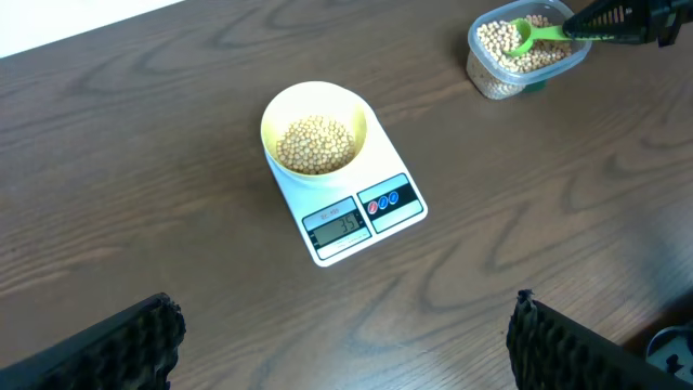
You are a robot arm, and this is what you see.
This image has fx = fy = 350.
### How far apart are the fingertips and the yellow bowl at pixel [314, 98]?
35.6 cm.

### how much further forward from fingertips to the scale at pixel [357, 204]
30.6 cm.

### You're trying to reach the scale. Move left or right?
Right.

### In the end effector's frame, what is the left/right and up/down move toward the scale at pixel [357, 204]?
Right 1.0 cm; down 12.4 cm.

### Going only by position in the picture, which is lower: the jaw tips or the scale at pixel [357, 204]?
The jaw tips.

